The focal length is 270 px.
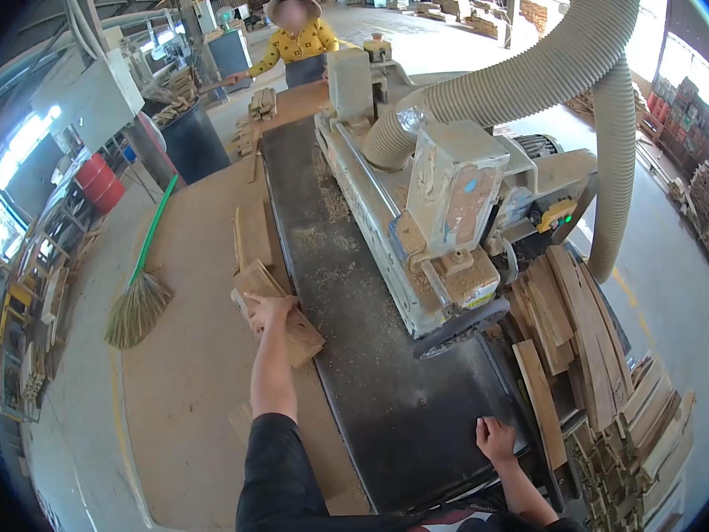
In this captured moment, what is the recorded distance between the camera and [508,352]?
0.571 meters

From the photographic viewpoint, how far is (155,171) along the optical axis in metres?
1.257

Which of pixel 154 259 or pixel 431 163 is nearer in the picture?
pixel 431 163

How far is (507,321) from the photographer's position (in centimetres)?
61.5

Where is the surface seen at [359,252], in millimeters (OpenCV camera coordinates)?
(14, -38, 798)

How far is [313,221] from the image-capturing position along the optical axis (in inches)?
34.83

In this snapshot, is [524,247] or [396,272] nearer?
[396,272]

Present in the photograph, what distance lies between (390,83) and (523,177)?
615mm

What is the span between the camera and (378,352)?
65.2 centimetres

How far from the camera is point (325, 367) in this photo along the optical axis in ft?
2.125

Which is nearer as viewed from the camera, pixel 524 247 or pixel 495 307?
pixel 495 307

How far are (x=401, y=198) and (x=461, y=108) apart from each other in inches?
10.79

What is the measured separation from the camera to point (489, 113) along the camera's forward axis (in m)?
0.423

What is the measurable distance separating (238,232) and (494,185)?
0.829m

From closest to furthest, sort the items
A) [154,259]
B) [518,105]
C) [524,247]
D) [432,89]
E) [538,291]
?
[518,105] → [432,89] → [538,291] → [524,247] → [154,259]

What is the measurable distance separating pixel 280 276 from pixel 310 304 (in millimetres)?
146

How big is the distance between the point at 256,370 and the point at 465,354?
19.31 inches

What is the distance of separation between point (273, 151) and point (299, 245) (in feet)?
2.025

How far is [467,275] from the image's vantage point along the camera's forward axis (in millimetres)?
542

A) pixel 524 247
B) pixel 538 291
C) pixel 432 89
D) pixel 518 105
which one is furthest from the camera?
pixel 524 247

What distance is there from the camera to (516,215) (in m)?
0.620

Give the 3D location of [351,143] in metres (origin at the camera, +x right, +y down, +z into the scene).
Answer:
(-0.011, -0.368, 0.768)

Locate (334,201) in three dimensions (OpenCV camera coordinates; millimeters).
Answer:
(-69, -220, 914)
